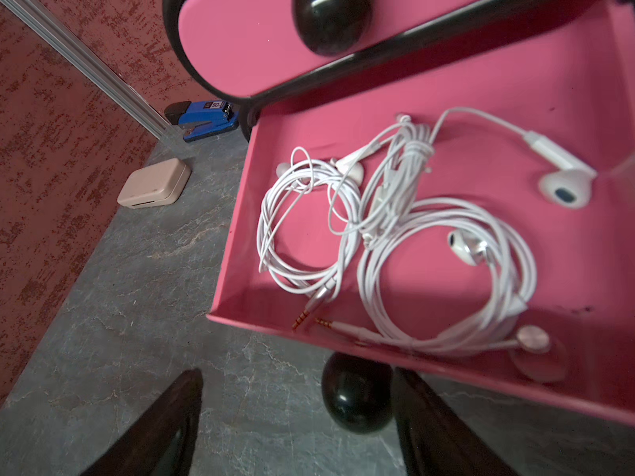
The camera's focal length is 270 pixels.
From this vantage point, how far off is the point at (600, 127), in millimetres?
110 mm.
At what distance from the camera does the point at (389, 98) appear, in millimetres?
156 mm.
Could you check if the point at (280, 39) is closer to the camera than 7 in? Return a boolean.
True
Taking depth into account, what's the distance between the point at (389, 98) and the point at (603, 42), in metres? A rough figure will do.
0.08 m.
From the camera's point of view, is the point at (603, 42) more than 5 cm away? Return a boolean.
True
